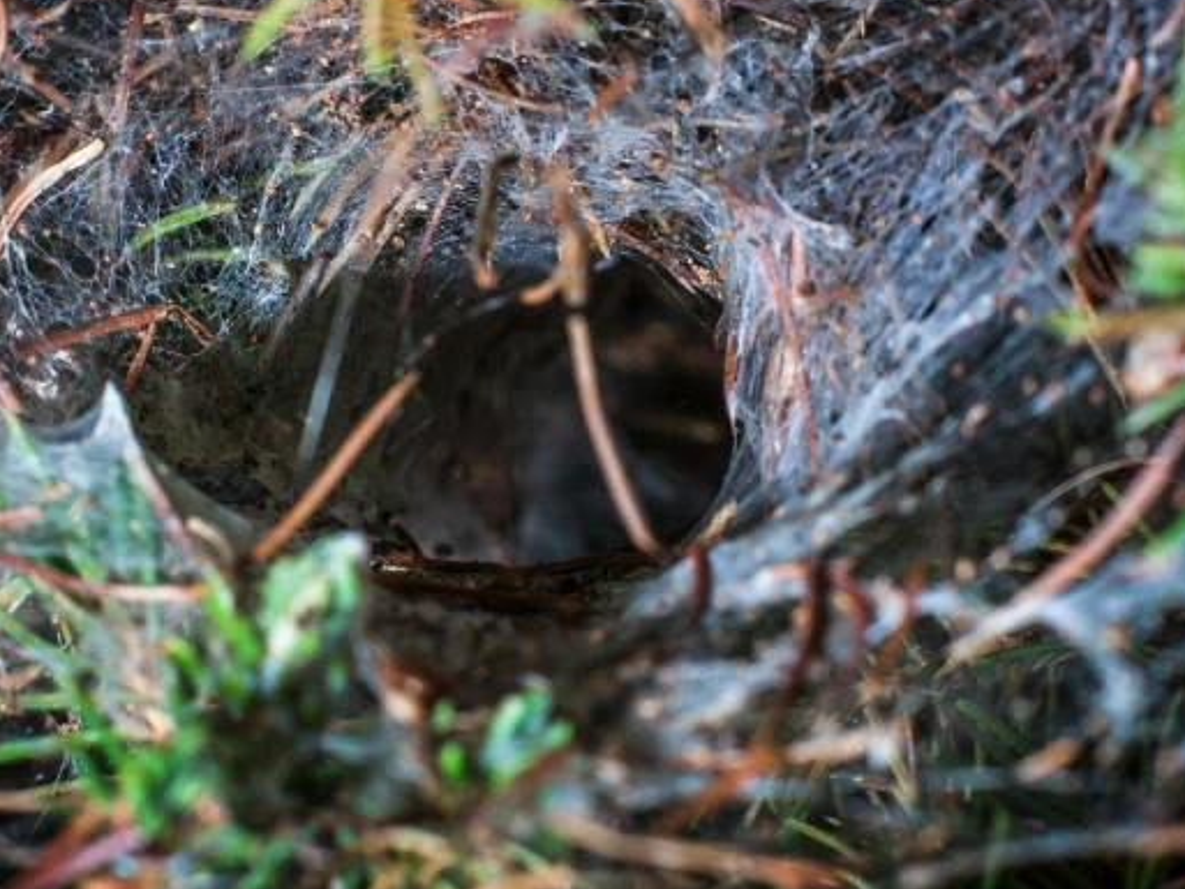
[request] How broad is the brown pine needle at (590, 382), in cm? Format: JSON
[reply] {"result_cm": 0.1}
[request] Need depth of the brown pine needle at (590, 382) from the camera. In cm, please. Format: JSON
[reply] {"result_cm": 5.8}
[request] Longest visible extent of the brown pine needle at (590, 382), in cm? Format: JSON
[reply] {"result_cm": 1.7}
